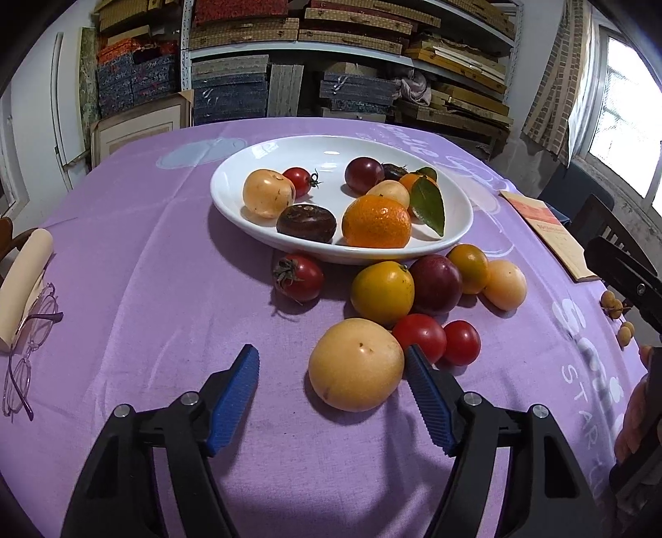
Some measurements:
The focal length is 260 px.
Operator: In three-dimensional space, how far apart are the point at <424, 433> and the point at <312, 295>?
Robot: approx. 102 mm
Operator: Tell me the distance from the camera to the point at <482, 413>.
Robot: approx. 63 mm
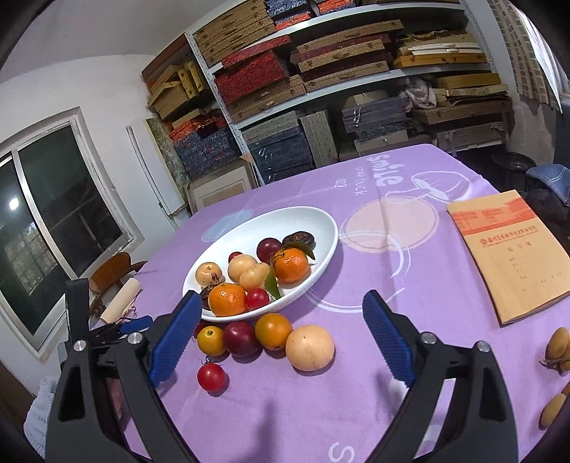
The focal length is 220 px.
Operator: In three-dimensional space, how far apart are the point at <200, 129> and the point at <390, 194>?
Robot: approx. 1654 mm
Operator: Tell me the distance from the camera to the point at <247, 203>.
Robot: approx. 683 mm
